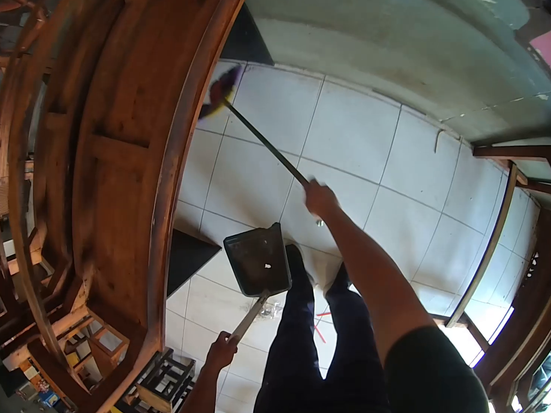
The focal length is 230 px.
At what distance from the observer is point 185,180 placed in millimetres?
1195

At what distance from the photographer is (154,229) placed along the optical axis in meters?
0.355

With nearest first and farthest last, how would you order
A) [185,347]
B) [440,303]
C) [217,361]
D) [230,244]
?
[217,361]
[230,244]
[440,303]
[185,347]

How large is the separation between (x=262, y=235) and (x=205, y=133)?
2.048 ft

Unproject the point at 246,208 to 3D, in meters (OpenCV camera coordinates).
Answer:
(-0.145, 0.009, 1.157)

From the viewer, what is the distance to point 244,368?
4.304 ft

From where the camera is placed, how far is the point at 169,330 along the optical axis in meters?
1.461

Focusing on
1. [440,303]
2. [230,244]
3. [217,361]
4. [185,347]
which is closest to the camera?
[217,361]

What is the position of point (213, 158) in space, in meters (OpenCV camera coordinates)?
(-0.318, -0.250, 1.138)

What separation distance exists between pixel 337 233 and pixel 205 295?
1133 millimetres

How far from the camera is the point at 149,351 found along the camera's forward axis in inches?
16.56

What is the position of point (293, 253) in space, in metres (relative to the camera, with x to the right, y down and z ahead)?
(0.091, 0.230, 1.113)

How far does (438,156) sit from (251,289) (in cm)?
112.5

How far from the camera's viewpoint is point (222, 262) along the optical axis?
3.988ft

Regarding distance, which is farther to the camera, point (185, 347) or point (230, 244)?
point (185, 347)

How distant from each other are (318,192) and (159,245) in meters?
0.391

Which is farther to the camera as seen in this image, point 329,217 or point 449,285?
point 449,285

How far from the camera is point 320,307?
47.30 inches

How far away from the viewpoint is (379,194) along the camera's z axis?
1037 mm

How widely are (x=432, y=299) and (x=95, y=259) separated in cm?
163.4

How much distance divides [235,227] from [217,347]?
74.1 cm

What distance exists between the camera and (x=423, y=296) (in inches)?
42.58
